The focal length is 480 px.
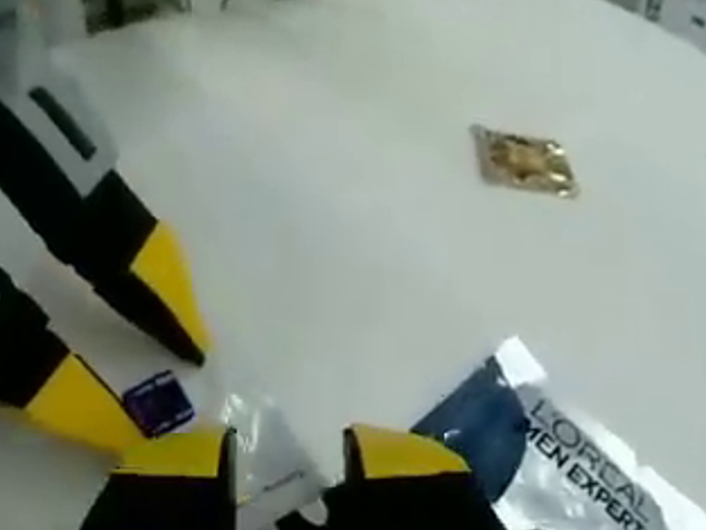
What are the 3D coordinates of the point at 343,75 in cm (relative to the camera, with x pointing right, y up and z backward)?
(-0.5, 14.1, -33.9)

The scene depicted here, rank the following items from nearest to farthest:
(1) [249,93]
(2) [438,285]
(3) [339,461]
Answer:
1. (3) [339,461]
2. (2) [438,285]
3. (1) [249,93]

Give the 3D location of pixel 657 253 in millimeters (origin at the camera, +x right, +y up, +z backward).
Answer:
(176, 2, -236)

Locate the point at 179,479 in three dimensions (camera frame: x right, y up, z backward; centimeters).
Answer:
(-3.2, -4.3, -8.2)

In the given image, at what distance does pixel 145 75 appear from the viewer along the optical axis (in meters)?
0.314

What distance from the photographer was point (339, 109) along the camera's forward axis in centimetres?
30.0

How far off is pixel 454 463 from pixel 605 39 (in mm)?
669

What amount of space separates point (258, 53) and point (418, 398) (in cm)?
30.8

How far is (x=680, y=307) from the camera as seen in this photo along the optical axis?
208 millimetres

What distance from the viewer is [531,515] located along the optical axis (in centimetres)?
13.2

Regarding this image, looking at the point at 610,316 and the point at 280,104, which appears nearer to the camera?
the point at 610,316

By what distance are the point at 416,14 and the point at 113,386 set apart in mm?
490

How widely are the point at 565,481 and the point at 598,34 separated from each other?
64.0cm

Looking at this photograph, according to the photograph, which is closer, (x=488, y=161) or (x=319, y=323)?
(x=319, y=323)

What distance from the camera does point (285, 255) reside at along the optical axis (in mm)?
204

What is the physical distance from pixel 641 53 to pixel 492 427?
63.9 centimetres

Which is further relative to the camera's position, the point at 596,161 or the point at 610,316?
the point at 596,161

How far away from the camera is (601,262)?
22.4cm

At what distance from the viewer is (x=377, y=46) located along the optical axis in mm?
393

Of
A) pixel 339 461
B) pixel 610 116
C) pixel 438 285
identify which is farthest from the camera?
pixel 610 116

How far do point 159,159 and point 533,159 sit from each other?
225mm

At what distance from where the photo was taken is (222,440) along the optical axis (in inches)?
3.97

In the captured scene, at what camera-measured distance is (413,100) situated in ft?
1.057
